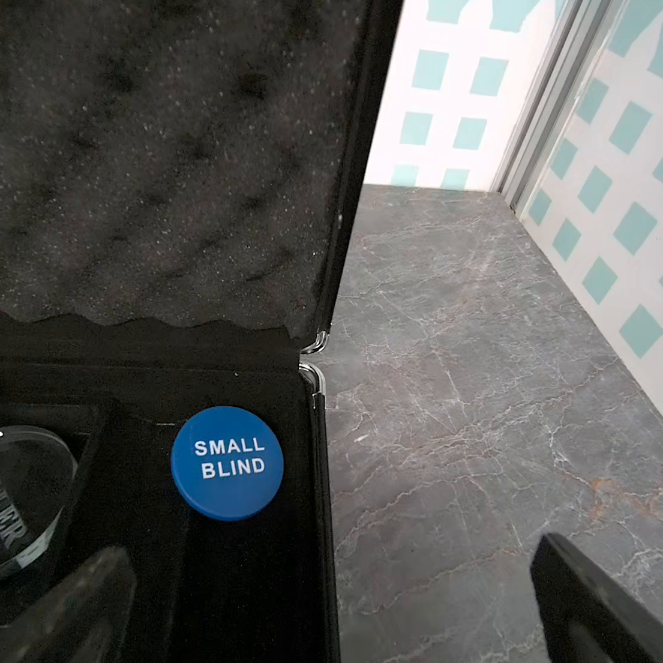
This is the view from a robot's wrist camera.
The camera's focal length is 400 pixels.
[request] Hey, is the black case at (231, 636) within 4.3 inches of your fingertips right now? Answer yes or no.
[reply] Yes
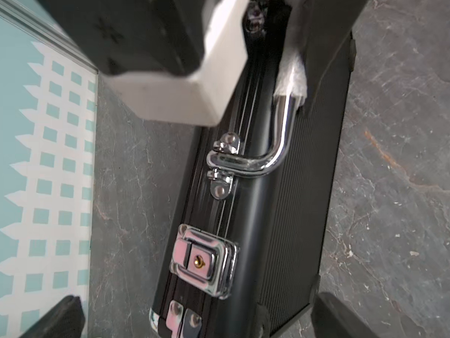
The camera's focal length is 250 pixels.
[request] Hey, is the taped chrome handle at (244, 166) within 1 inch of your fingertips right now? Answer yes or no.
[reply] No
